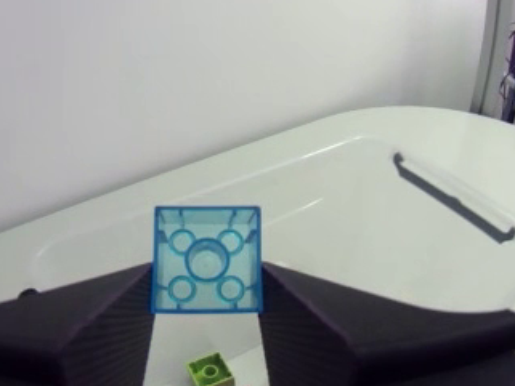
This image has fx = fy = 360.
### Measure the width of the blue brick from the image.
about 32 mm

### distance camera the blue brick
about 105 mm

